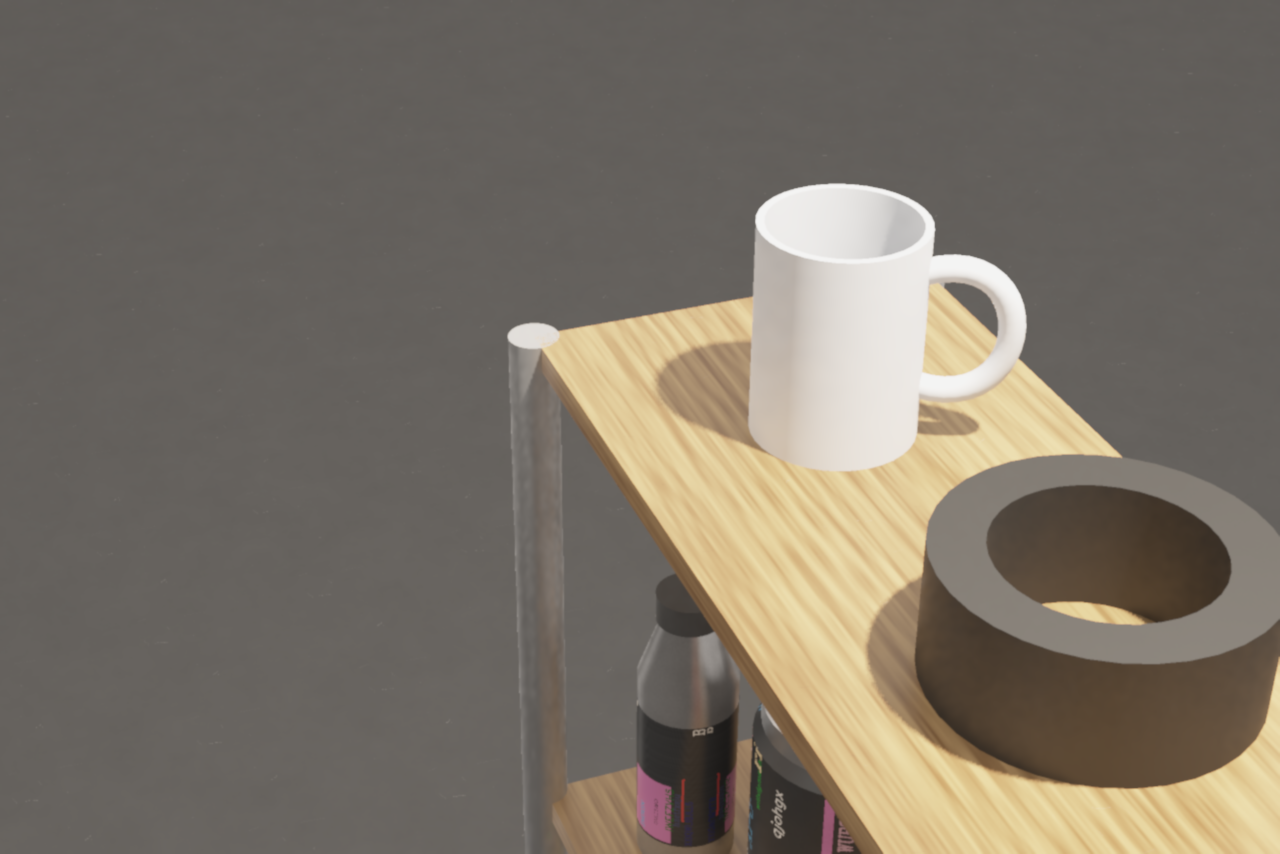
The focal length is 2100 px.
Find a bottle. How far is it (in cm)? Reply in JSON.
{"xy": [685, 732], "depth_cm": 91.6}
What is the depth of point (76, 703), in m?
1.856
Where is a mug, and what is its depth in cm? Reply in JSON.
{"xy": [856, 326], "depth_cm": 75.5}
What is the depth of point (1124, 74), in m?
3.100
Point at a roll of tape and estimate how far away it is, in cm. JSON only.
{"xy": [1090, 672], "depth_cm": 61.7}
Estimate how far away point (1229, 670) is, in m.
0.623
